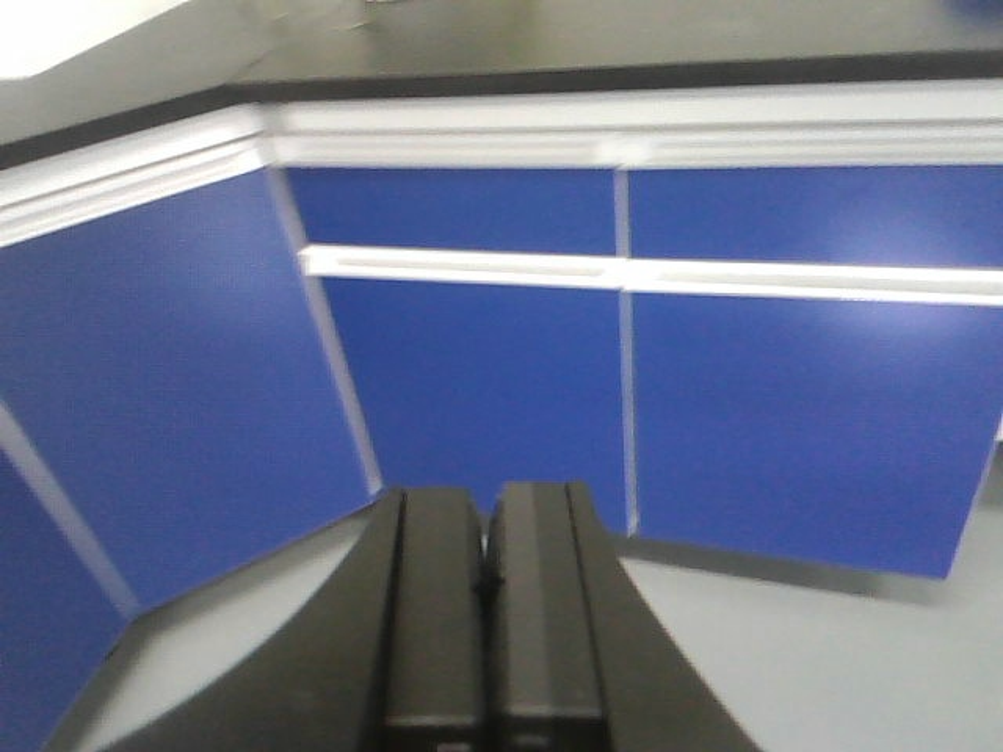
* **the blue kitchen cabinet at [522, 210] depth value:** 81.6 cm.
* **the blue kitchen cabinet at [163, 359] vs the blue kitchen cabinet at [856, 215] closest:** The blue kitchen cabinet at [856, 215].
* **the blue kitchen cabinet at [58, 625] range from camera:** 94.8 cm.
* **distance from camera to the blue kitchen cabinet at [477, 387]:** 99.0 cm.
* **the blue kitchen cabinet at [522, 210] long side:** 36.3 cm.
